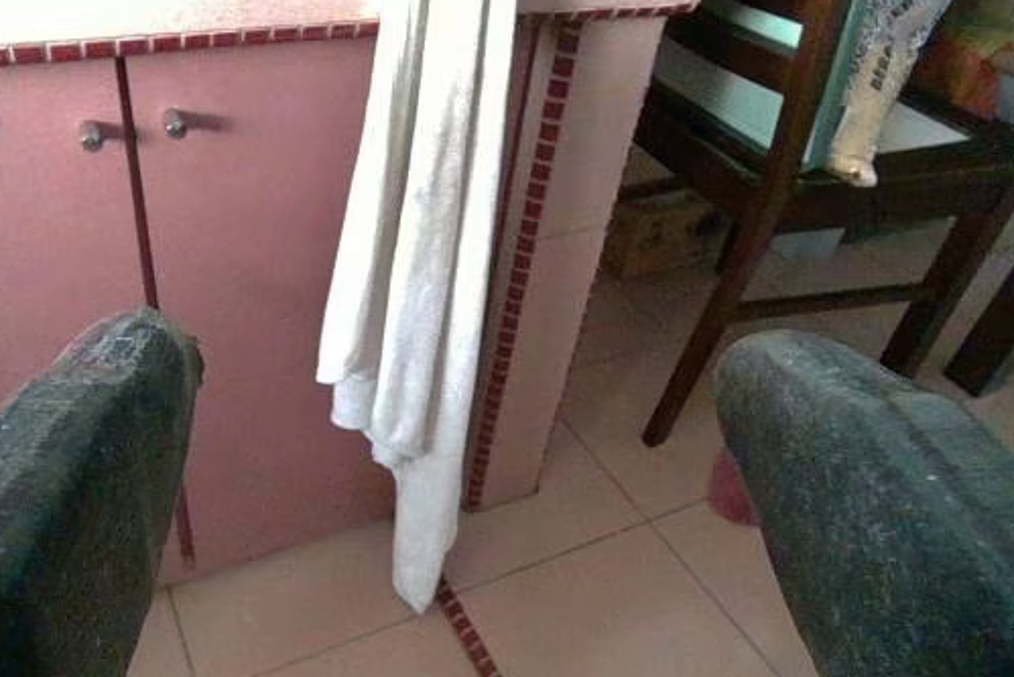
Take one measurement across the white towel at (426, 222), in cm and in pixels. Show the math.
Actual size ≈ 11.5 cm
Opposite edges: (347, 212), (494, 231)
Apparent size = √((494 − 347)² + (231 − 212)²) = 148 px
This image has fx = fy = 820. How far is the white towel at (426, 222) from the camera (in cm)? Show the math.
Distance = focal length × actual size / apparent size = 820 × 11.5 / 148 = 63.7 cm
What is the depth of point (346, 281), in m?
0.654
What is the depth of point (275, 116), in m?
0.630
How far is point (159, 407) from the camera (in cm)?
8.5
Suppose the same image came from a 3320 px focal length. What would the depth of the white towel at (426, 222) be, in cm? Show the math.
Distance = focal length × actual size / apparent size = 3320 × 11.5 / 148 = 258.0 cm
